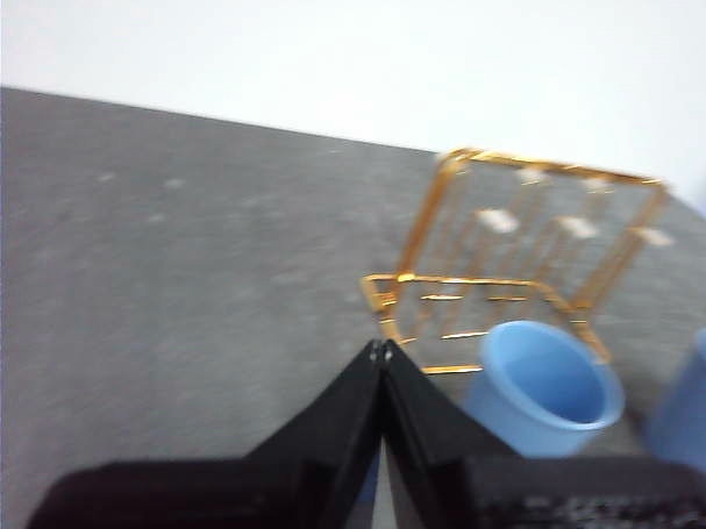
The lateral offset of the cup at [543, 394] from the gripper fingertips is 11 cm to the right.
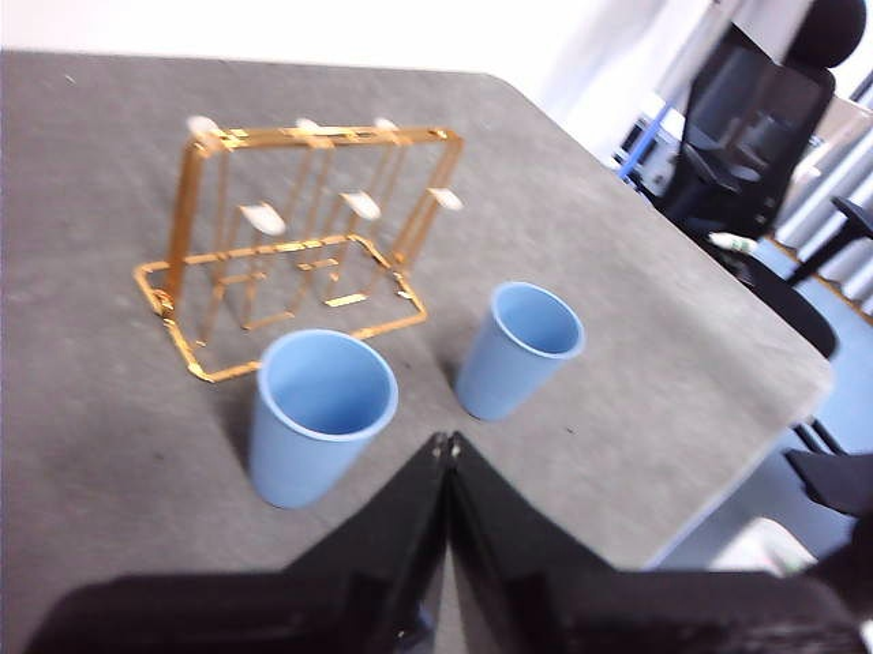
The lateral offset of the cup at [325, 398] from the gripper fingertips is 8 cm to the left.
